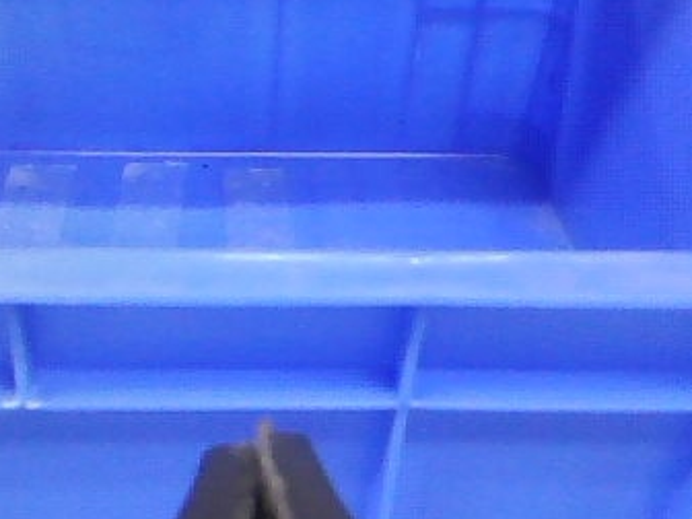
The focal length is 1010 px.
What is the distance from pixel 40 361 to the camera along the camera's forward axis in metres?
0.169

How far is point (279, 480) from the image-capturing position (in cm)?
10.1

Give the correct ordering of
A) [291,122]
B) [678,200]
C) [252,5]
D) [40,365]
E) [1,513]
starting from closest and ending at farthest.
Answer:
[40,365] → [1,513] → [678,200] → [252,5] → [291,122]

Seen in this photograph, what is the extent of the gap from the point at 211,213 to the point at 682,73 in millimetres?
198

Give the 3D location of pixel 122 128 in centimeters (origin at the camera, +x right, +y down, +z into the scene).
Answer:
(-10.4, -6.1, 46.3)

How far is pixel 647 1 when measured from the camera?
0.376m

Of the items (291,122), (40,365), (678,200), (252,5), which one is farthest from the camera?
(291,122)

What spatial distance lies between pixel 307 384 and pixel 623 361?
5.6 centimetres

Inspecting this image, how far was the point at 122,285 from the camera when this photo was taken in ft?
0.517

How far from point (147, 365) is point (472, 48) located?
32.1cm

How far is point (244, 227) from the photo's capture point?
43.4 centimetres

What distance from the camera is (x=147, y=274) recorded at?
0.525 ft

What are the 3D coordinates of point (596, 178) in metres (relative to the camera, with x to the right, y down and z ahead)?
(0.100, -0.033, 0.418)

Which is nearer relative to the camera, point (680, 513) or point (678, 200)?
point (680, 513)

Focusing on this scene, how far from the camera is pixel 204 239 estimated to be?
0.424 m

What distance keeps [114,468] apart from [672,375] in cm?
10.3

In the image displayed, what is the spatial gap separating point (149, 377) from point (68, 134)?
314 mm

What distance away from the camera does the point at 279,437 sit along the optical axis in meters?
0.113

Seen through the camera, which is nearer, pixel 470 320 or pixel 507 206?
pixel 470 320

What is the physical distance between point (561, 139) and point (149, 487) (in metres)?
0.308

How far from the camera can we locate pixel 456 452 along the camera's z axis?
19.4 centimetres

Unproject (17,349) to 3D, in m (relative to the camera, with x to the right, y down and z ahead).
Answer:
(-0.054, 0.015, 0.162)

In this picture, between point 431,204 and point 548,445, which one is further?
point 431,204
